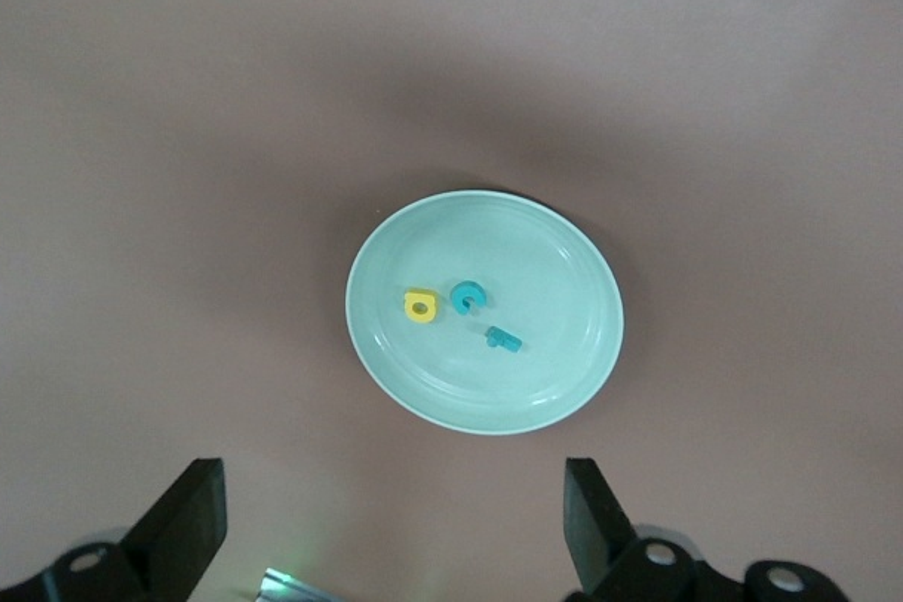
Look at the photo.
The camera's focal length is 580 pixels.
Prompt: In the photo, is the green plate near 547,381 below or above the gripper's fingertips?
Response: Above

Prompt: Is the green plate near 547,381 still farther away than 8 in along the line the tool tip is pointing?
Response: Yep

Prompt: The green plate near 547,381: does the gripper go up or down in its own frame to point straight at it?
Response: Down

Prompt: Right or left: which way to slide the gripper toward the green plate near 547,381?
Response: right

